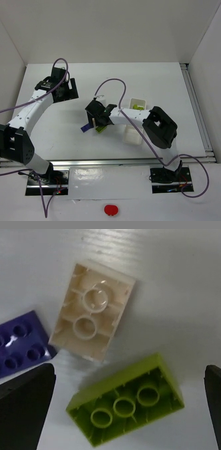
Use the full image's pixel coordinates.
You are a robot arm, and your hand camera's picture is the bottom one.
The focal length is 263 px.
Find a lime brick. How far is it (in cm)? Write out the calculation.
Position in the image: (126, 400)
Opposite edges: (111, 375), (137, 428)
Apparent size = √((137 − 111)² + (428 − 375)²) = 59 px
True size ≈ 3.5 cm
Depth = focal length × true size / apparent size = 263 × 3.5 / 59 = 15.6 cm
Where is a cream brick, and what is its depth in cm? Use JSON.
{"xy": [93, 311], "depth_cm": 13.8}
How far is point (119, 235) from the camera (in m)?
0.144
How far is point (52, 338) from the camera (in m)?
0.142
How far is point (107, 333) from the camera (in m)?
0.141
